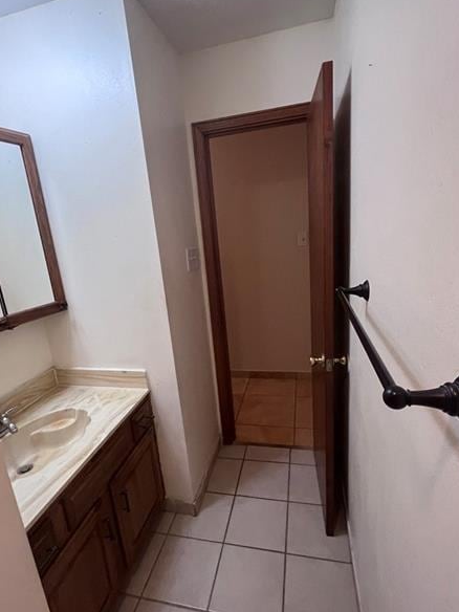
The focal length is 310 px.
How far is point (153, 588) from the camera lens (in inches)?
54.1

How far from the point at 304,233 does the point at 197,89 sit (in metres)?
1.41

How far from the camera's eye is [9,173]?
1.36 m

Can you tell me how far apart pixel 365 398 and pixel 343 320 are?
0.51 meters

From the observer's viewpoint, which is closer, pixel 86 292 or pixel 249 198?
pixel 86 292

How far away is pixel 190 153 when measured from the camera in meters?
1.88

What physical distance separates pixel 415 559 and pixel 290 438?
5.78 ft

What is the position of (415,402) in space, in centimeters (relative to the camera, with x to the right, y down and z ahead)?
(24, 13, 42)

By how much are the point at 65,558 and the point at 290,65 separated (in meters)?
2.39

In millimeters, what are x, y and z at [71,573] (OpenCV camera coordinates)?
(-540, 916, 1034)

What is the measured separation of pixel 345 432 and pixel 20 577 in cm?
139

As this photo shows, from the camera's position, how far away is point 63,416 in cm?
141

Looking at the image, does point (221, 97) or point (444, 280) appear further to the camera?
point (221, 97)

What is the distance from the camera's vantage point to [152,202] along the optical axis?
4.50ft

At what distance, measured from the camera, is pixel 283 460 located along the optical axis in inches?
83.0

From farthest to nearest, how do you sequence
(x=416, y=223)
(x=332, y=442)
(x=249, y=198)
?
1. (x=249, y=198)
2. (x=332, y=442)
3. (x=416, y=223)

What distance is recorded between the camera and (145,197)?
4.46 feet

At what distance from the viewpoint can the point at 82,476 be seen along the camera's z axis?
3.59ft

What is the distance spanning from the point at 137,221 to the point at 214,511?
161cm

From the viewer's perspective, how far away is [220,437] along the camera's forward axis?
227cm

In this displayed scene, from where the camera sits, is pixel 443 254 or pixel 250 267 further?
pixel 250 267

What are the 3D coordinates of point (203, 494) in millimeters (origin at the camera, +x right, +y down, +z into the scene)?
(-157, 1123, 1842)

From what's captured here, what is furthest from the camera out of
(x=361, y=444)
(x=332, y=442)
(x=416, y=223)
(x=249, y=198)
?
(x=249, y=198)
